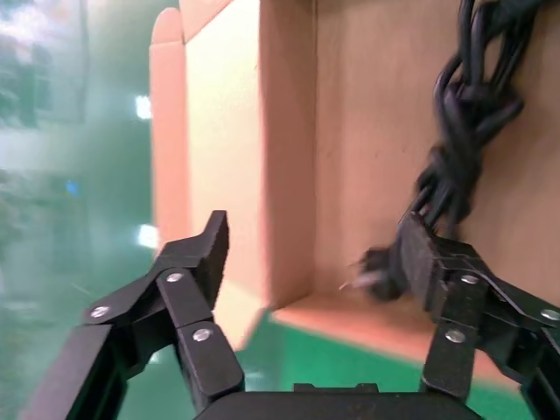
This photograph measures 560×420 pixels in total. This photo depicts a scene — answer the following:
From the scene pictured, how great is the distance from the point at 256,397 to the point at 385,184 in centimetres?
19.0

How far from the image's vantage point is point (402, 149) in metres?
0.233

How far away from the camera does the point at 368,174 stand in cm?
24.9

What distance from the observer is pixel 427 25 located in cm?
21.6

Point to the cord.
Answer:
[455,131]

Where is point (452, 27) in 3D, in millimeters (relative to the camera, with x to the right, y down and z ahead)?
(96, -101, 208)

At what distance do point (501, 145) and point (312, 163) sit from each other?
118 mm

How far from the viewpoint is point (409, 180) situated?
232mm

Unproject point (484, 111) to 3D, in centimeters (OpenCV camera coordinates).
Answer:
(10.2, -4.9, 18.6)

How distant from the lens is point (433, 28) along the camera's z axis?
0.702 ft

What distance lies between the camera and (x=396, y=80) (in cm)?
23.0

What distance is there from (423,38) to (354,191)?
10.1 centimetres

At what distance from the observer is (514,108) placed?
18.2cm

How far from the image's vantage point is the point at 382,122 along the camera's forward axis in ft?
0.783
